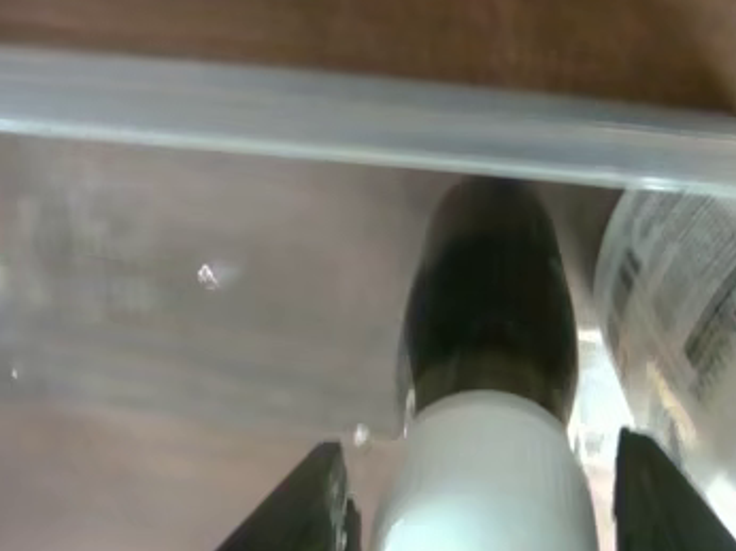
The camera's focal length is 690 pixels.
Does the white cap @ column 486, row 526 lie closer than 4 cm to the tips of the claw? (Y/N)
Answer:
Y
